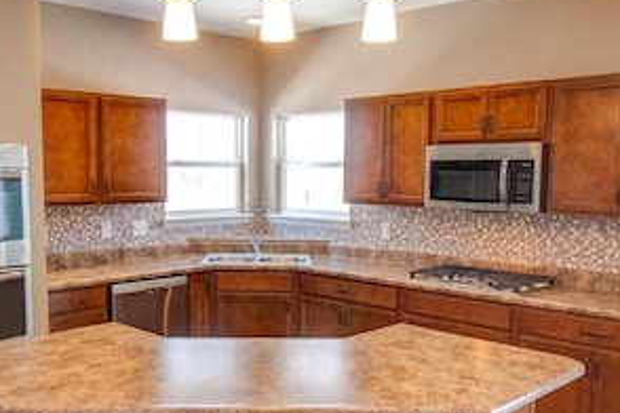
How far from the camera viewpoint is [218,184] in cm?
575

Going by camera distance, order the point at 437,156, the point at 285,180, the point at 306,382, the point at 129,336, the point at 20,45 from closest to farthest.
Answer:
the point at 306,382
the point at 129,336
the point at 20,45
the point at 437,156
the point at 285,180

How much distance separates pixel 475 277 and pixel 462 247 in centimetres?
49

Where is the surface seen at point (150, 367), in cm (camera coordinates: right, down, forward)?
(-50, 51, 220)

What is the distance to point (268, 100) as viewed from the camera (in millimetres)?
5887

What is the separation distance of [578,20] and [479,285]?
157 cm

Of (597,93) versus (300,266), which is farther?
(300,266)

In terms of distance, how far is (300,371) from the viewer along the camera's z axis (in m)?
2.20

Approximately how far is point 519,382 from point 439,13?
3216mm

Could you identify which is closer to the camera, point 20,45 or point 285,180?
point 20,45

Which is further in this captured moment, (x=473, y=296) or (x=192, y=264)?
(x=192, y=264)

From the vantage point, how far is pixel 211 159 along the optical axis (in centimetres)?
569

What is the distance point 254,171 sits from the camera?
5.91m

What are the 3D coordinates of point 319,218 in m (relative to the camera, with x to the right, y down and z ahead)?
(0.06, 0.10, 5.65)

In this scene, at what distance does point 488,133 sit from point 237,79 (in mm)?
2239

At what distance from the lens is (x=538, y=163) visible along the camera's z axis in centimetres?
405

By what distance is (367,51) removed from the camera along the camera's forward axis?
522 centimetres

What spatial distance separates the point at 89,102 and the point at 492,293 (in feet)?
8.70

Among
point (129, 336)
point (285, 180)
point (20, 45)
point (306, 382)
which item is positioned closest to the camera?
point (306, 382)

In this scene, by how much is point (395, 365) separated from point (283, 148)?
12.4 ft

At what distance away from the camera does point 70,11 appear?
4715 mm

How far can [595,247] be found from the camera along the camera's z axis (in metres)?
4.19

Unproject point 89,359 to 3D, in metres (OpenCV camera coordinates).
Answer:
(-0.73, 0.50, 2.28)
